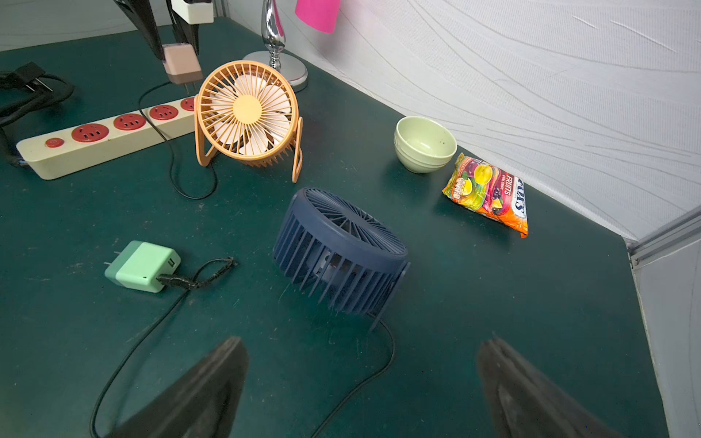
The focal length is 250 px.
### If I drew a straight line from the pink adapter at [181, 62] to the surface at [312, 245], how long would it be (m)? Leave out the unit.
0.327

### Say how far the surface at [207, 415] is from the surface at [256, 105]. Answer in m. Leave out the unit.
0.365

### Does the camera see the surface at [312, 245] from a shorter distance than the surface at [410, 249]?
yes

